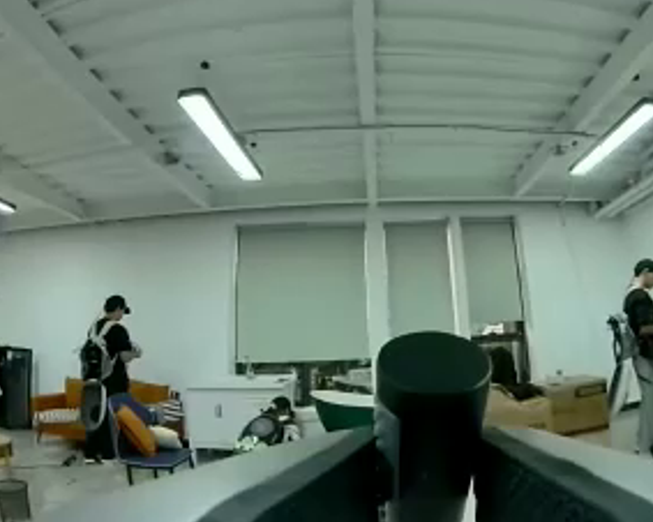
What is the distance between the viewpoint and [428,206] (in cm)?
386.7

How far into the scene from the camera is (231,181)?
12.268 feet

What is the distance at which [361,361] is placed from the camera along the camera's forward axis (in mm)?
3712

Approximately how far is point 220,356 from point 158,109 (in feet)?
8.220

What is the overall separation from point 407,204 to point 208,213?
7.643ft

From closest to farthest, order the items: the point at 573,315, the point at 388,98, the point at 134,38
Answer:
the point at 134,38 < the point at 388,98 < the point at 573,315

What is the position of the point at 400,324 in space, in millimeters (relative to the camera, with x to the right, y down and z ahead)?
(783, 696, 3686)

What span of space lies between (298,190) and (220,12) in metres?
2.241

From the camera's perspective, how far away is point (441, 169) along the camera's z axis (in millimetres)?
3376

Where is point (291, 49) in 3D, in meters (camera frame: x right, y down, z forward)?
(-0.256, -1.259, 1.958)

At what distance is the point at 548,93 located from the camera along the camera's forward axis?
207.5 cm

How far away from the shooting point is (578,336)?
3221mm

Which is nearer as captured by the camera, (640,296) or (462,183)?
(640,296)

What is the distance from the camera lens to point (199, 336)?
3.887 meters

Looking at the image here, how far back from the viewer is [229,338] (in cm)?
383.9

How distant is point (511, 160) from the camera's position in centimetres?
306.9

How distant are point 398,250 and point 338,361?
4.594 ft

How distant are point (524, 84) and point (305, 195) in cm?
245.0

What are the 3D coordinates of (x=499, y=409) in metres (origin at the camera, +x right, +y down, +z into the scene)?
(1.403, 1.284, 2.542)

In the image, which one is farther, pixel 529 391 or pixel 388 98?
pixel 529 391

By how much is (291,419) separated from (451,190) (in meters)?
2.789

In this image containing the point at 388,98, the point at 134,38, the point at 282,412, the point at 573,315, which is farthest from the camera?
the point at 573,315

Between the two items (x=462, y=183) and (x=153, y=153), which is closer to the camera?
(x=153, y=153)
